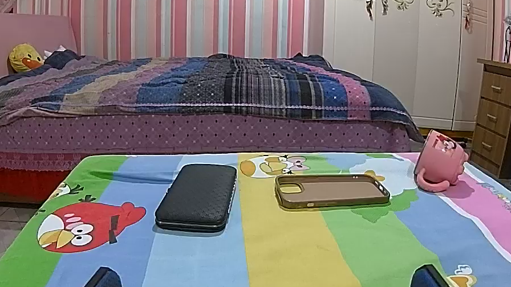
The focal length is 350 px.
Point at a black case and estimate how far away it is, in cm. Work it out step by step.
Location: (199, 199)
Edges: (165, 194), (231, 200)
Size in the image = √((231 - 165)² + (200 - 194)²) = 66 px
Physical size ≈ 8.2 cm
Depth = focal length · physical size / size in the image = 350 · 8.2 / 66 = 43.5 cm
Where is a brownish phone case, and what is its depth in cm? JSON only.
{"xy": [322, 191], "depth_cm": 46.9}
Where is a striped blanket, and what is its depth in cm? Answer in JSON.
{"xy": [300, 86], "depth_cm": 126.2}
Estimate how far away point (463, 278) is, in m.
0.297
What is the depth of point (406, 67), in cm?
255.4
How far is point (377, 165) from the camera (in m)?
0.574
